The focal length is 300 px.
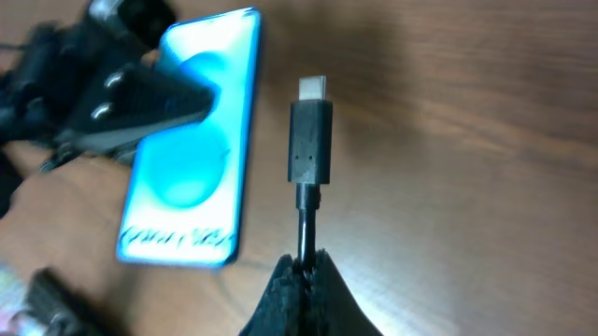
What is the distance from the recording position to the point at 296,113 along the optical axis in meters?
0.102

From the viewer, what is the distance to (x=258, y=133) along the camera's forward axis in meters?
0.373

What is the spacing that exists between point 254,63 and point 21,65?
0.132 metres

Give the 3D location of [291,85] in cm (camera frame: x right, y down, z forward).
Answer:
(-0.6, -9.7, 36.4)

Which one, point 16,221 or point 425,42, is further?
point 16,221

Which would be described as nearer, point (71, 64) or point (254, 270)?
point (71, 64)

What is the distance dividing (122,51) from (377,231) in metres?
0.252

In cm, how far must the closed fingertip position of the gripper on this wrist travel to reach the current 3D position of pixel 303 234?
1.4

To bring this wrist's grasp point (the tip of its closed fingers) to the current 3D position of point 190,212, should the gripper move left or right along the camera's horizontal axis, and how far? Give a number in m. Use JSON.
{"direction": "left", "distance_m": 0.055}

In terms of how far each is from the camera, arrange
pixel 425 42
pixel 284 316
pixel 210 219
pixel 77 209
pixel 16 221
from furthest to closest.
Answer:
pixel 16 221, pixel 77 209, pixel 425 42, pixel 210 219, pixel 284 316

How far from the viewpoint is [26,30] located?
698 mm

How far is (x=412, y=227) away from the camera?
0.281 m

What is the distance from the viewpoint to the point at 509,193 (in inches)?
9.93

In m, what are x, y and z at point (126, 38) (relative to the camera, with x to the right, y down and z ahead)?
(-0.120, -0.090, 0.212)

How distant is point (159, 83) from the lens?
171 millimetres

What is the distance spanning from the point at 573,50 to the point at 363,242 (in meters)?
0.241

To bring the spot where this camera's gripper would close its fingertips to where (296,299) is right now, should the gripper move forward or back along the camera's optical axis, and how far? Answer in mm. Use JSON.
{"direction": "back", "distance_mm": 28}

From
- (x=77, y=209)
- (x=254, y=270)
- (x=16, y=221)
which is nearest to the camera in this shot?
(x=254, y=270)

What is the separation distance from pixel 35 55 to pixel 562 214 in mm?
377

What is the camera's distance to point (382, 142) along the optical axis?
1.004 ft

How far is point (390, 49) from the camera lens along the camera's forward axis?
31.8 cm

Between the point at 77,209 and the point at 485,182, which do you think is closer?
the point at 485,182

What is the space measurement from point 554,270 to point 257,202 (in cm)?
27.9

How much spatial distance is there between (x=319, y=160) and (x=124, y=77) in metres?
0.139

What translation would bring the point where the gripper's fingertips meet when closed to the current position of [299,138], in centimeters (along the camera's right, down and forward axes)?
(0.1, -4.4, 0.6)

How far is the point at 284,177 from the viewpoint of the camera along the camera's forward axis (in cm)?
34.8

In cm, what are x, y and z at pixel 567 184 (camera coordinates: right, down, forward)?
(21.4, 1.4, 23.7)
